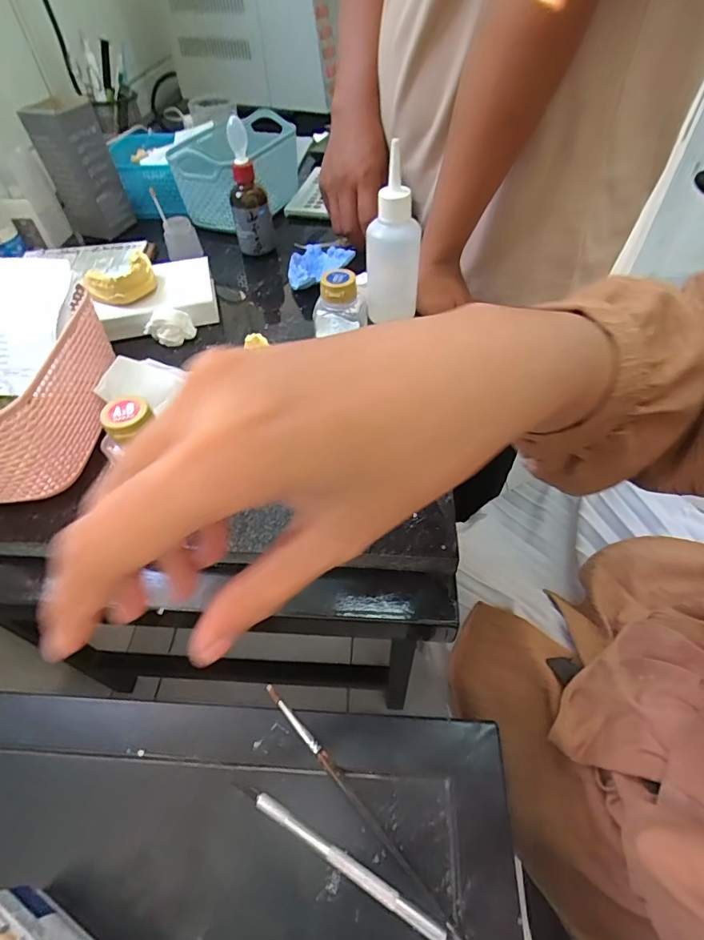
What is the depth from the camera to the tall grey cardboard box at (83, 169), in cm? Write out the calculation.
Edge pixels: (48, 98), (116, 239)
True size parallel to the image plane ≈ 19.5 cm
Size in pixels = √((116 - 48)² + (239 - 98)²) = 157 px
Focal length ≈ 450 px
Depth = focal length × true size / size in pixels = 450 × 19.5 / 157 = 55.9 cm
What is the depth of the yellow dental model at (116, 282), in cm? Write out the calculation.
Edge pixels: (90, 295), (153, 267)
True size parallel to the image plane ≈ 6.8 cm
Size in pixels = √((153 - 90)² + (295 - 267)²) = 69 px
Depth = focal length × true size / size in pixels = 450 × 6.8 / 69 = 44.3 cm
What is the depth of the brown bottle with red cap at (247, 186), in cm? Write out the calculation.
Edge pixels: (232, 114), (260, 257)
True size parallel to the image plane ≈ 16.2 cm
Size in pixels = √((260 - 232)² + (257 - 114)²) = 146 px
Depth = focal length × true size / size in pixels = 450 × 16.2 / 146 = 49.9 cm
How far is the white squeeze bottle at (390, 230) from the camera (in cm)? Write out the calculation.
Edge pixels: (394, 138), (392, 321)
True size parallel to the image plane ≈ 15.7 cm
Size in pixels = √((394 - 392)² + (321 - 138)²) = 183 px
Depth = focal length × true size / size in pixels = 450 × 15.7 / 183 = 38.6 cm
